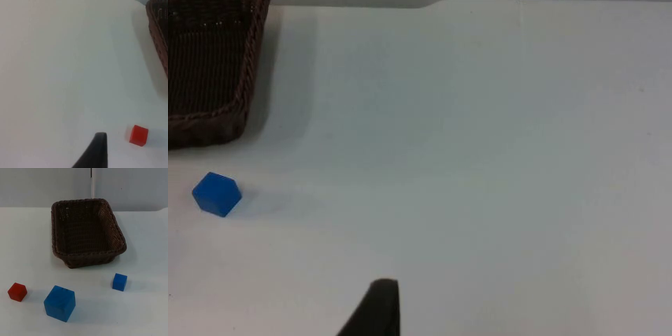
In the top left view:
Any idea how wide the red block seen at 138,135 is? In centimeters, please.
3cm
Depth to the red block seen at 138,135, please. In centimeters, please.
41cm
